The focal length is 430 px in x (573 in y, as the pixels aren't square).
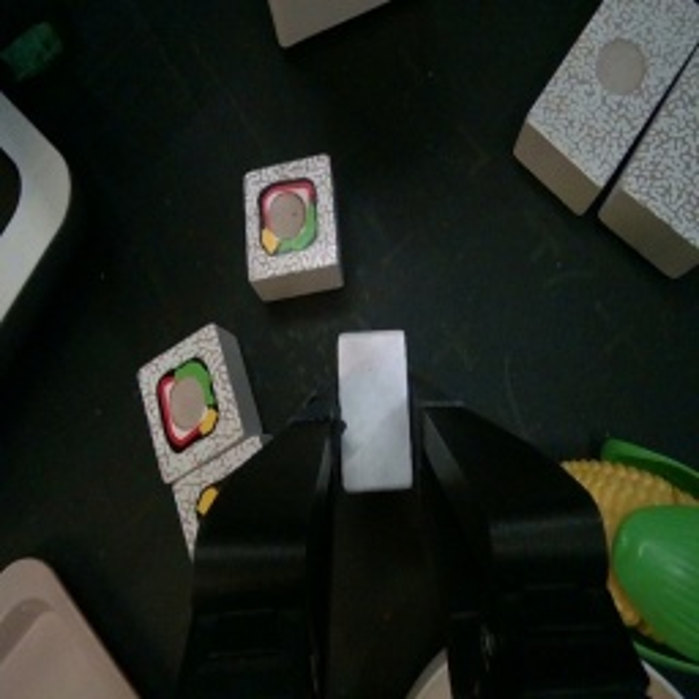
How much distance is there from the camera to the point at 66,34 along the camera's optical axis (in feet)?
0.811

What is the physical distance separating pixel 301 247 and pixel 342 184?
0.040m

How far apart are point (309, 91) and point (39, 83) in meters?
0.160

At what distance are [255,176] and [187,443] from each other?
0.095 meters

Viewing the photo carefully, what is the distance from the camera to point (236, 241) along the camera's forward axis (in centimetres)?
21.3

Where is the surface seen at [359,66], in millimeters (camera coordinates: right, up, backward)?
(4, 109, -222)

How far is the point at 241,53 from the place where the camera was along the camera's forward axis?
9.06 inches

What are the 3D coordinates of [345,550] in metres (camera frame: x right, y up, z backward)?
(-0.003, -0.065, -0.183)

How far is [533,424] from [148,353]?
0.180 meters

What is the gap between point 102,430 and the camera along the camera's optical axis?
0.205 m

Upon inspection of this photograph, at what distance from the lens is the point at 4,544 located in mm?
201

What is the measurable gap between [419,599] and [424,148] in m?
0.155

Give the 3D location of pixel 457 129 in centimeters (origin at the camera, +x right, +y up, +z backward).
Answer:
(5.2, 8.0, -20.9)

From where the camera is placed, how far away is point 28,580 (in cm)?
18.5

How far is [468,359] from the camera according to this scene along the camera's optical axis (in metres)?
0.189

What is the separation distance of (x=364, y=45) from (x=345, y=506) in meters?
0.175

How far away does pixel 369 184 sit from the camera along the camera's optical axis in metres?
0.210

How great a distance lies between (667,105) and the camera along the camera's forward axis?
17.3 cm
